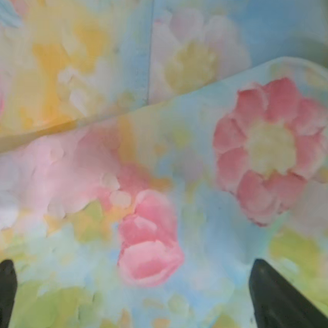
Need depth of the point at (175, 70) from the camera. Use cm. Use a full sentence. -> Relative to the camera, the point at (175, 70) sits at a depth of 13.0 cm.
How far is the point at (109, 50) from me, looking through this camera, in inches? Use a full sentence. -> Along the camera's viewing axis, the point at (109, 50) is 5.0 in out.
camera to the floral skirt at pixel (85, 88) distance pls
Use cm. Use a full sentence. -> The distance between the lens and the floral skirt at pixel (85, 88) is 13.0 cm.
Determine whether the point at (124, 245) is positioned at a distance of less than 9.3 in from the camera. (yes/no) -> Yes.
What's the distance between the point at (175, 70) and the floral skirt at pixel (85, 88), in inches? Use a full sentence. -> Going straight from the point at (175, 70) to the floral skirt at pixel (85, 88) covers 1.9 in.
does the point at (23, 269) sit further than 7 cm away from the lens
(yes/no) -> Yes.
